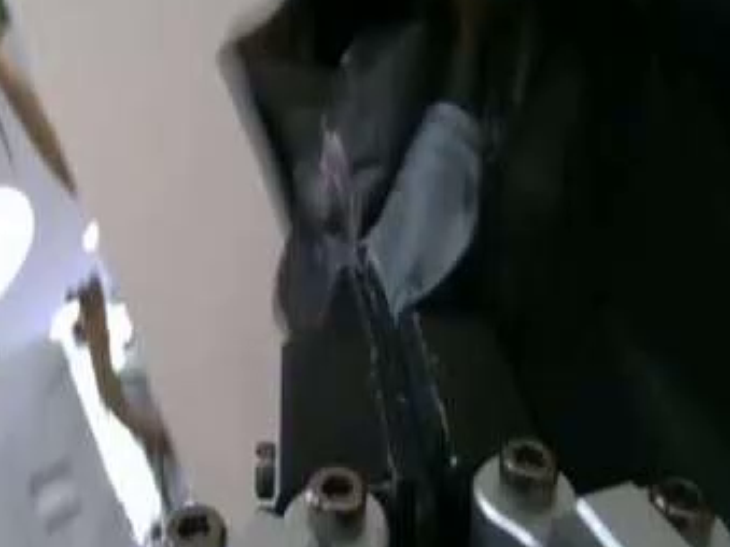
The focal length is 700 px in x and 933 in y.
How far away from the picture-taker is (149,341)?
2.145 ft

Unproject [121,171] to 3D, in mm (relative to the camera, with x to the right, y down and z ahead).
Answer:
(-222, -70, 621)

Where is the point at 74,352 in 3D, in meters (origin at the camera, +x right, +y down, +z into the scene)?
(-0.535, 0.108, 1.237)

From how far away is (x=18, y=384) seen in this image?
117.2 cm

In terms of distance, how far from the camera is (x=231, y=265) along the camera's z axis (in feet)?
1.76

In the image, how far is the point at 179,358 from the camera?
623 millimetres

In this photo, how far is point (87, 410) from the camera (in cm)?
122.2

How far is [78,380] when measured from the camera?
122.9cm

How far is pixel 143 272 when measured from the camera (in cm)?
63.6

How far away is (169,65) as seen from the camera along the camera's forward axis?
539 mm

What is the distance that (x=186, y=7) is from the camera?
508 mm

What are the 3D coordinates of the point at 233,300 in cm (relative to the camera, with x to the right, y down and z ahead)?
(-10.4, 1.6, 54.5)
